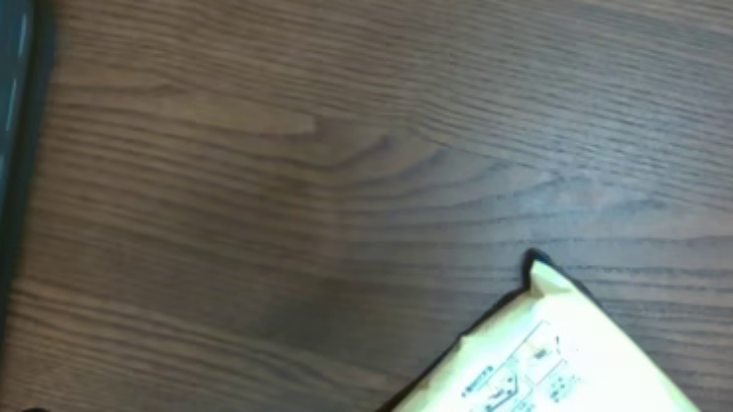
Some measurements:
Query: I want to know how far point 72,179 is from point 377,226. Use inches.
Result: 6.7
Query: Looking at this photo, what's the depth of point 714,14 in inches?
Result: 12.9
Query: I want to know how far point 714,14 is from point 518,131. Use inches.
Result: 4.6
Query: Find the depth of point 446,292. Use inches.
Result: 13.4
